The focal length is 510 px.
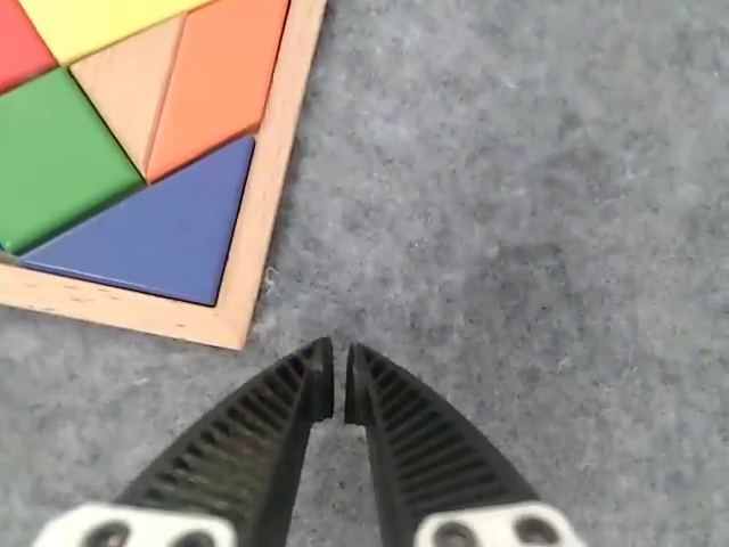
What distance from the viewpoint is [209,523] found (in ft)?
0.235

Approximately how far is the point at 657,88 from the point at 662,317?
3.18 inches

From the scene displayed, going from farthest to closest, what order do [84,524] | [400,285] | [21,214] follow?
[400,285], [21,214], [84,524]

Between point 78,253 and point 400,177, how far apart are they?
3.55 inches

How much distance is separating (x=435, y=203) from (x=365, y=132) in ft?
0.101

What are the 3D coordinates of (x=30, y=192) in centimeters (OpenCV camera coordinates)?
(-8.4, -2.0, 12.5)

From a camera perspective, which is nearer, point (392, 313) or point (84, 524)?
point (84, 524)

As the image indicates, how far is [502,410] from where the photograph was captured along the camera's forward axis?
0.151 meters

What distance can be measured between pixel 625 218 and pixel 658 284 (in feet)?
0.079

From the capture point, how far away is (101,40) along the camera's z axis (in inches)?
5.32

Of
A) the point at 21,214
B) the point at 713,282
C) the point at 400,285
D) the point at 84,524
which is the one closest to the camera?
the point at 84,524

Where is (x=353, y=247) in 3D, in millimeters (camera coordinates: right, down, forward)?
(-7, -8, 151)

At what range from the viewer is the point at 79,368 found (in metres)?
0.131

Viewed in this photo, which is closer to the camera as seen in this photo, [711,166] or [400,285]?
[400,285]

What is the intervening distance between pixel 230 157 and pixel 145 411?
0.229ft

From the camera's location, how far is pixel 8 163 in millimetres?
125

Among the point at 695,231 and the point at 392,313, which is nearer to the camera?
the point at 392,313

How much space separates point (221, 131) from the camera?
138mm

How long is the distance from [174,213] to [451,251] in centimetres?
7.9

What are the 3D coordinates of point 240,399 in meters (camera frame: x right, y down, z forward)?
(-0.027, 0.025, 0.102)

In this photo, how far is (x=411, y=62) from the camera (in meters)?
0.165

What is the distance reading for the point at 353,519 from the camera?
0.137 m

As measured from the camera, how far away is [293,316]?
5.65 inches
